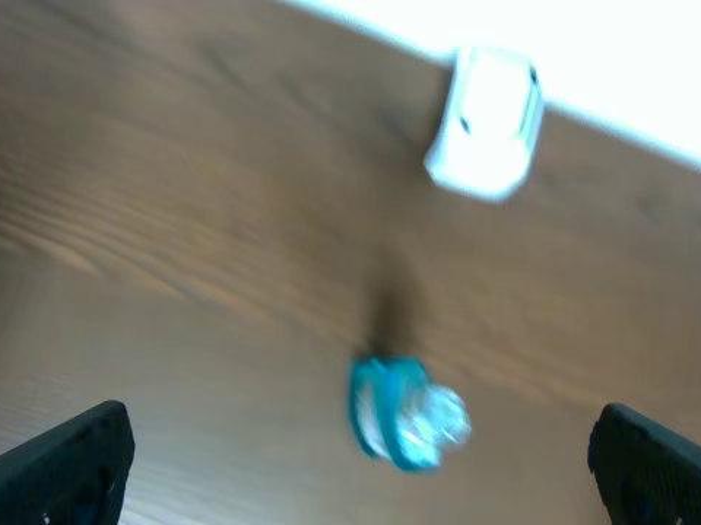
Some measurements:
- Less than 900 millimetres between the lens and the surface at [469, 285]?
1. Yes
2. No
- 1
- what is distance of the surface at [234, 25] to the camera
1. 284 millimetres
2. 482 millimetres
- 2
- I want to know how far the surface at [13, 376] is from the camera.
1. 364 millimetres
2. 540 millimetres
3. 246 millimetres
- 1
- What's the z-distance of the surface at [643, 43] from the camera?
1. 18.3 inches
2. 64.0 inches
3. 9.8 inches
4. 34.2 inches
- 1
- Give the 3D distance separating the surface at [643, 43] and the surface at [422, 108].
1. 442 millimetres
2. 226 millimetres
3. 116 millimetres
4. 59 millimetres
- 2
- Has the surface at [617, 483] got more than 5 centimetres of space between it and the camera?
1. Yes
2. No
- 1
